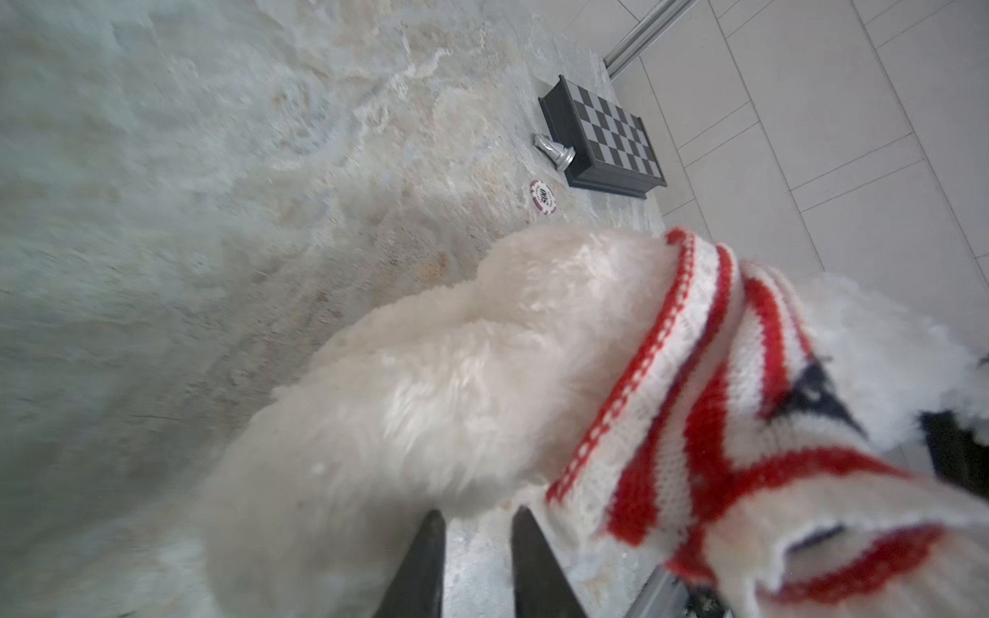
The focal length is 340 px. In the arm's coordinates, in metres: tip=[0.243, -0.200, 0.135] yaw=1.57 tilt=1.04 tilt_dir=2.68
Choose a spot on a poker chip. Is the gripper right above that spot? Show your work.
Poker chip: at (544, 200)
Where the gripper would land: (329, 512)
Offset right in the picture ~ 0.191 m
Offset up in the picture ~ 0.299 m
Picture right, in the arm's axes = (cos(yaw), sin(yaw)) = (cos(1.57), sin(1.57)) = (0.001, 1.000)
Picture up, in the arm's axes = (-sin(yaw), cos(yaw)) = (-1.000, 0.001)
Move = offset right * picture right + offset up * picture up = 0.191 * (0.001, 1.000) + 0.299 * (-1.000, 0.001) = (-0.299, 0.191) m
Goal = tip + move = (0.243, -0.200) + (-0.299, 0.191) = (-0.056, -0.009) m
Distance to move = sqrt((-0.299)**2 + 0.191**2) = 0.355 m
Lined up (within 0.02 m)? 0.355 >= 0.02, so no
